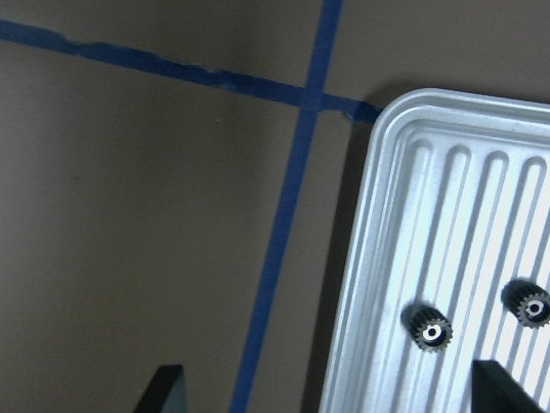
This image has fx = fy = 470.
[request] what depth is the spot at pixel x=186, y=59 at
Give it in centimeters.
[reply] 24.3
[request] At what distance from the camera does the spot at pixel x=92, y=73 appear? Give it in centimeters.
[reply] 24.7
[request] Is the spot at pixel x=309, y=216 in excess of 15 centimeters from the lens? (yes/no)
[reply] yes
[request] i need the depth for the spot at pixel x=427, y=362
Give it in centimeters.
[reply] 26.9
